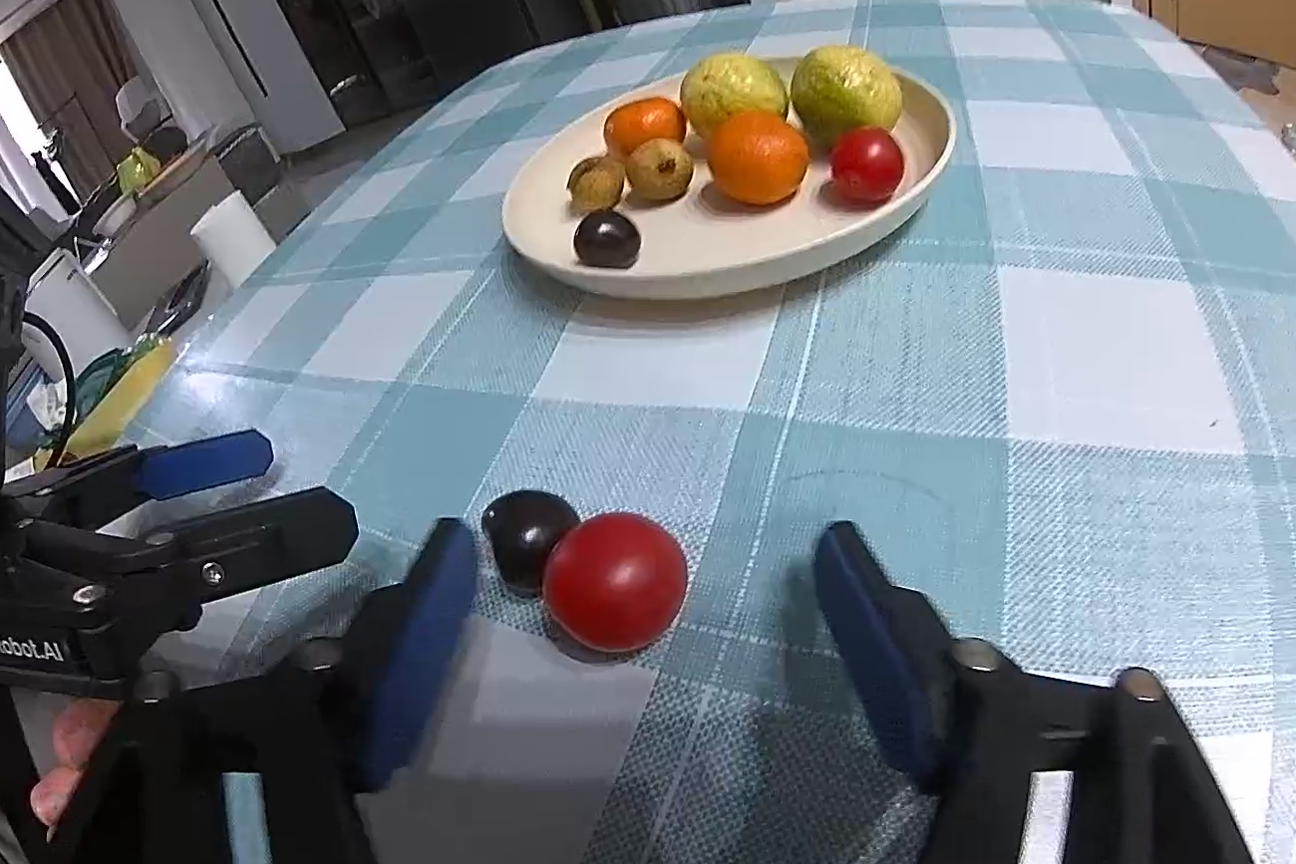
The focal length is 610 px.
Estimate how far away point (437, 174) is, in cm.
40.6
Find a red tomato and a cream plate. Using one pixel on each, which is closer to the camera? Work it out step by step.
Red tomato: pixel (617, 576), depth ≈ 12.3 cm
Cream plate: pixel (706, 243), depth ≈ 23.5 cm
Comparison: 12.3 < 23.5
Closer: red tomato
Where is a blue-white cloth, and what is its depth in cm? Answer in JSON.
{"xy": [1111, 406], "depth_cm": 13.4}
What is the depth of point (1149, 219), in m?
0.17
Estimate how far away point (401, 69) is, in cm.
226.5
